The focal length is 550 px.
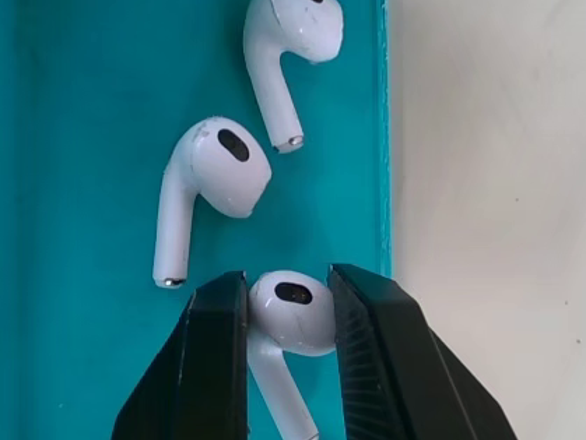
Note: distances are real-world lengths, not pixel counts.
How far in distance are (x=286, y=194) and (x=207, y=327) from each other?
60mm

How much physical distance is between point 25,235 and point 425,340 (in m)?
0.094

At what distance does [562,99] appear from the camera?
144 millimetres

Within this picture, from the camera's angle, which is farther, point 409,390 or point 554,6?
point 554,6

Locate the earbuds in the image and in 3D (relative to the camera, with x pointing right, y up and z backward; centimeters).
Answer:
[287,326], at (-0.1, -1.8, -9.5)

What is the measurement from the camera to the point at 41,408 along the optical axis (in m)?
0.124

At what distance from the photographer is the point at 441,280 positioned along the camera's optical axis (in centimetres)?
13.6

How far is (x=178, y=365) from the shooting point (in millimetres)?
70

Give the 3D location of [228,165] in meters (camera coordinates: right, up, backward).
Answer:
(-0.013, 0.011, -0.110)

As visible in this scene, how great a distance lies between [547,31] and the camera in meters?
0.144

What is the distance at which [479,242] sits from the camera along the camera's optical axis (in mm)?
139

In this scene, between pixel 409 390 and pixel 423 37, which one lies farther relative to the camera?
pixel 423 37

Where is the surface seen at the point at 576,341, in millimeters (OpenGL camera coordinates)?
(72, -31, -142)

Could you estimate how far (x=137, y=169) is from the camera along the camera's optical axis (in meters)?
0.126

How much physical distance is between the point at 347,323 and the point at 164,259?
0.154ft

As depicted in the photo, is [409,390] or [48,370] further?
[48,370]

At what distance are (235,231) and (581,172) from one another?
0.089 m

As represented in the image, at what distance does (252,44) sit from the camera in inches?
4.75
